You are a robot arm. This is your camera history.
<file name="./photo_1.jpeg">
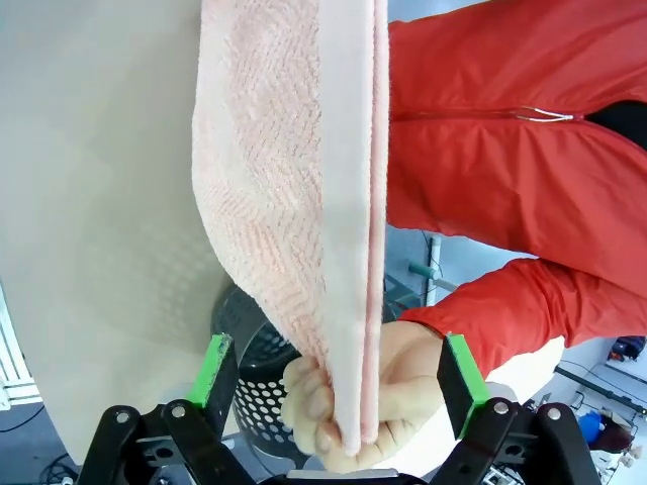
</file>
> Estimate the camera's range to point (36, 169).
Approximately 37.6 centimetres.
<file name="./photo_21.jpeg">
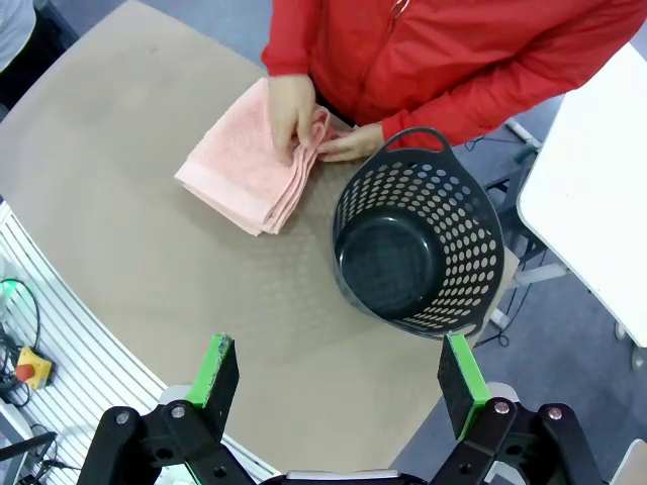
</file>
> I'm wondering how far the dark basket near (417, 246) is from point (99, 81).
roughly 80.0 centimetres
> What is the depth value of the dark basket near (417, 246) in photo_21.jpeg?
66.3 centimetres from the camera.
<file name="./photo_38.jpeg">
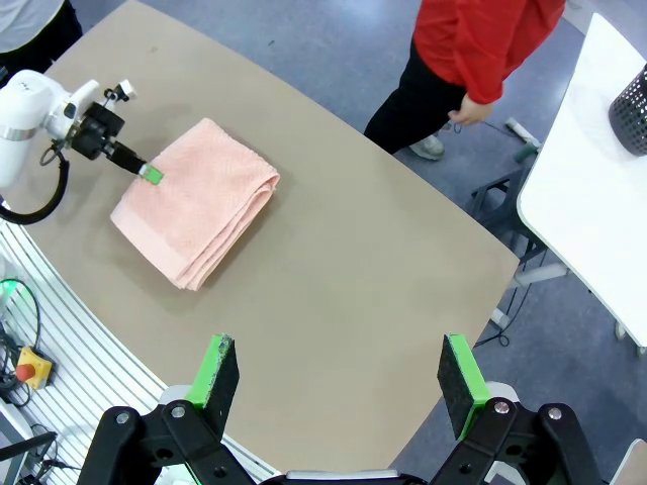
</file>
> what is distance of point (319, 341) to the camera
It's roughly 61.5 centimetres from the lens.
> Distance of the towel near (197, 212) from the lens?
Close to 57.9 centimetres.
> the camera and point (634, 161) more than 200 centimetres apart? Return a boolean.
false
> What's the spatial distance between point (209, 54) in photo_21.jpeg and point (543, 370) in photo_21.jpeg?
That's roughly 191.8 centimetres.
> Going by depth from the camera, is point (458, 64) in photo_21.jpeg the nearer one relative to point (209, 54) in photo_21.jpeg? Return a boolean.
true
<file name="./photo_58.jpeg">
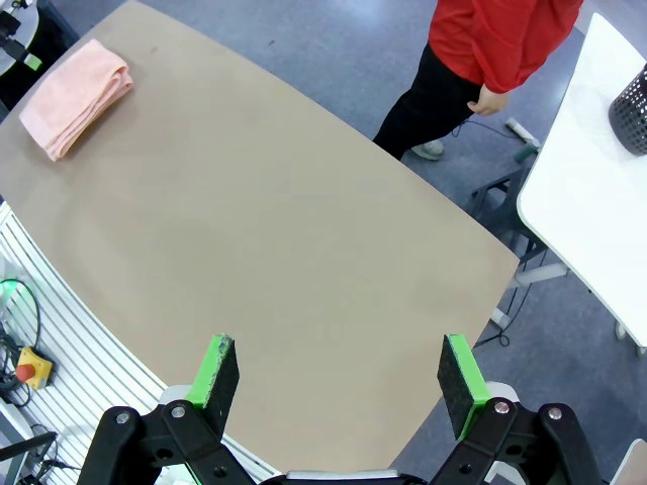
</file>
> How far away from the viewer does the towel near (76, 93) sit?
Its depth is about 60.9 centimetres.
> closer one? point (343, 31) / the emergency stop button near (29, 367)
The emergency stop button near (29, 367).
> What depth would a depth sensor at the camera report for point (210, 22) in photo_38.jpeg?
Roughly 176.1 centimetres from the viewpoint.
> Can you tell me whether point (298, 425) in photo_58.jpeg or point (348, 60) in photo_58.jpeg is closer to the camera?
Point (298, 425) in photo_58.jpeg, by the look of it.
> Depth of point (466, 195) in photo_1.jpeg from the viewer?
That's 46.8 centimetres.
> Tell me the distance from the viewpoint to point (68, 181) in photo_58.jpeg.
The depth is 62.6 centimetres.
